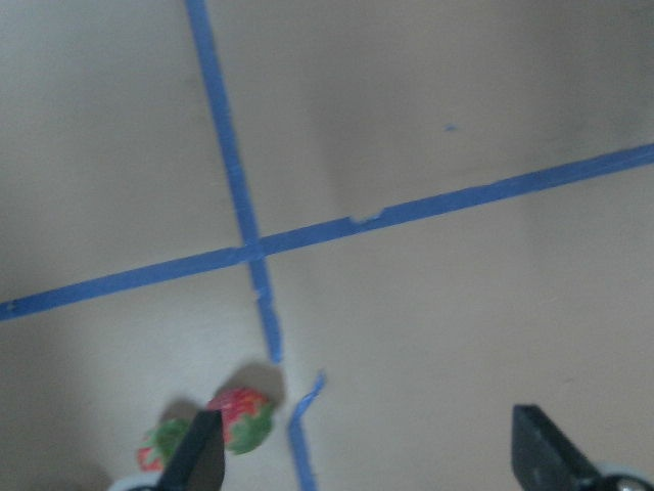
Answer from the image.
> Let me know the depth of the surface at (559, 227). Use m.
0.243
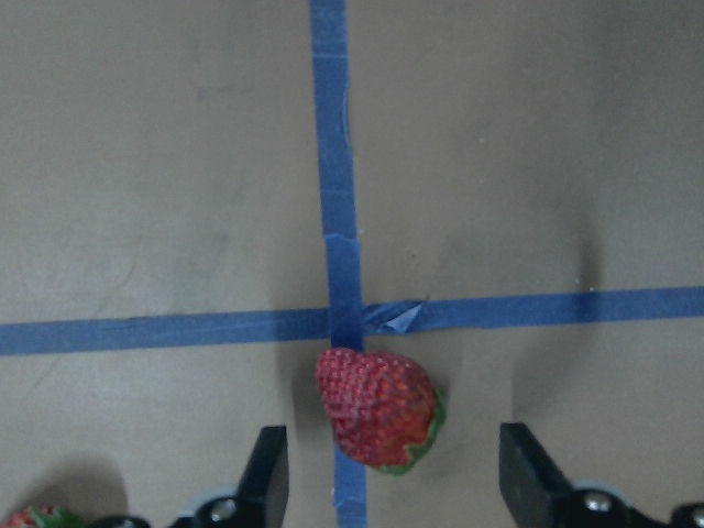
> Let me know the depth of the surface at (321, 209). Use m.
0.150
